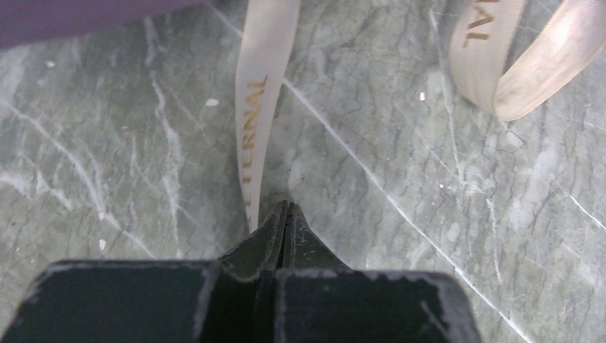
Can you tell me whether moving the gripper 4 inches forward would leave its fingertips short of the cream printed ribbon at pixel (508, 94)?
no
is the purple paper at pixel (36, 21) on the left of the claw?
yes
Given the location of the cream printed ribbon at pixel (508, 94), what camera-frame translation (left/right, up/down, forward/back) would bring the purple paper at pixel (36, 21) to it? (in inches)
right 9.1 inches, down 1.1 inches, forward 0.8 inches
